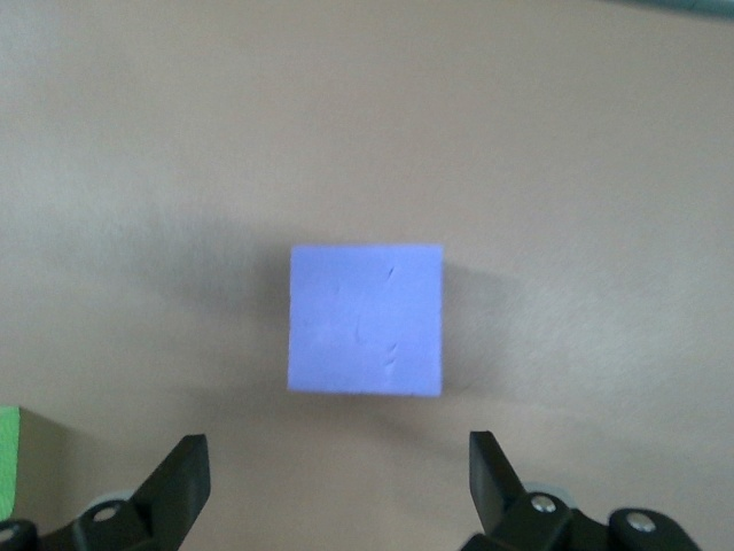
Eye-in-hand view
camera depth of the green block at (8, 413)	0.252 m.
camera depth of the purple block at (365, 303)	0.181 m.
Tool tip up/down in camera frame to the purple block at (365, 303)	Up.
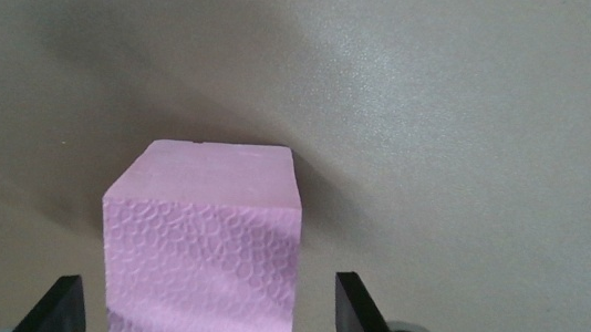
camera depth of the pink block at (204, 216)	0.125 m.
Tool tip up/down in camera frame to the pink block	Up.
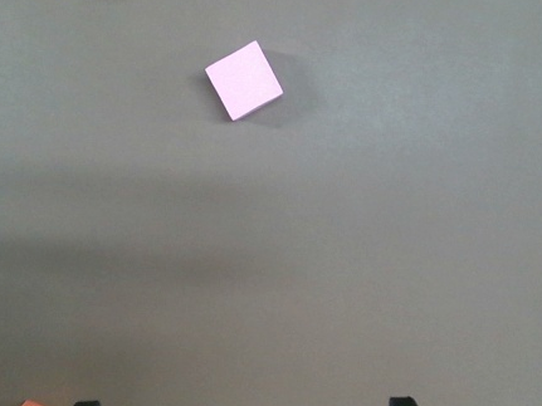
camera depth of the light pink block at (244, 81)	0.495 m.
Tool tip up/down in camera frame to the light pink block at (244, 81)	Up.
